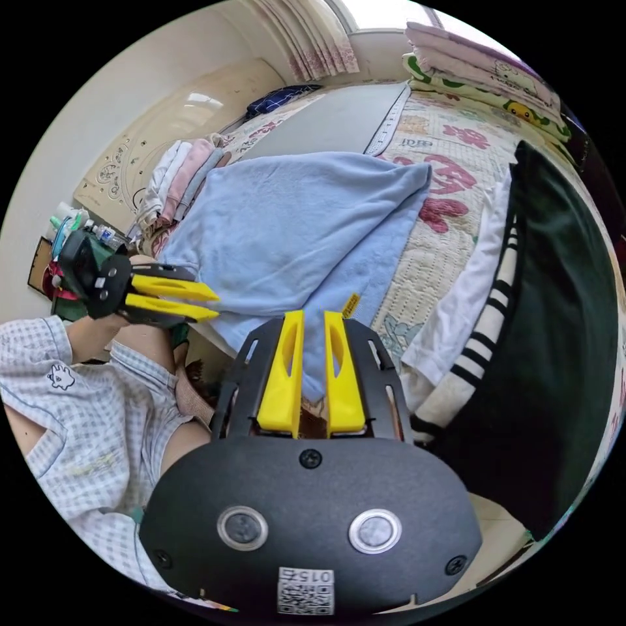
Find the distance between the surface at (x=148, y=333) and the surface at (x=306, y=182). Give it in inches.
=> Around 25.4 inches, point to point.
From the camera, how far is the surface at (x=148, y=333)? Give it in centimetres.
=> Around 47.3 centimetres.
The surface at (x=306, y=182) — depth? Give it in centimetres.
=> Around 32.0 centimetres.
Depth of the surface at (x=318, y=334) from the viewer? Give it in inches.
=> Close to 10.0 inches.
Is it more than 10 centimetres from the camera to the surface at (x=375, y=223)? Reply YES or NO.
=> YES
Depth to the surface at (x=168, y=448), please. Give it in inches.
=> The camera is 13.1 inches from the surface at (x=168, y=448).
